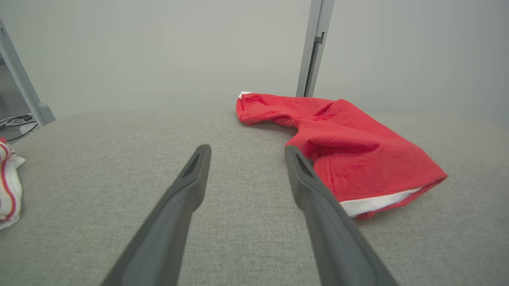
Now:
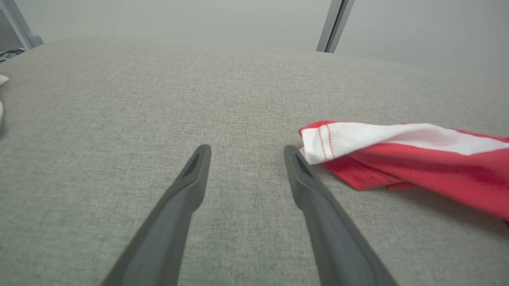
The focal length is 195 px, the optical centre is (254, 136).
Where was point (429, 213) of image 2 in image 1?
hidden
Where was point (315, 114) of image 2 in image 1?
[277, 176]
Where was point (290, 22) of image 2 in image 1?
[269, 82]
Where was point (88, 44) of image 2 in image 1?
[93, 122]
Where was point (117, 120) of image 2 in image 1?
[114, 196]
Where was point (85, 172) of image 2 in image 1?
[88, 244]
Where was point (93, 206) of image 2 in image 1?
[94, 273]
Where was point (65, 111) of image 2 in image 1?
[73, 190]
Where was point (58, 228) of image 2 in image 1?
out of view
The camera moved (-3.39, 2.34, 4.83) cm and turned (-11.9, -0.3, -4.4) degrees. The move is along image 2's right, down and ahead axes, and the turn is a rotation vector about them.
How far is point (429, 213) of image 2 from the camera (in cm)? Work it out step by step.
Same point in image 1: hidden, so can't triangulate
Estimated depth ≈ 13.4 cm
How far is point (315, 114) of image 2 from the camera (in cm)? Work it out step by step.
Same point in image 1: (277, 176)
Lens distortion: small
Without the rotation = (277, 176) rotated by (11.9, 0.3, 4.4) degrees = (276, 137)
Shift in x = 276 − 315 = -39 px
Pixels from centre = 276 − 254 = 22 px
Depth = (focal length × move right − pixels from centre × move ahead) ÷ shift = (195 × (-3.39) − 22 × 4.83) ÷ (-39) = (-661.05 − 106.26) ÷ (-39) = -767.31 ÷ (-39) = 19.7 cm
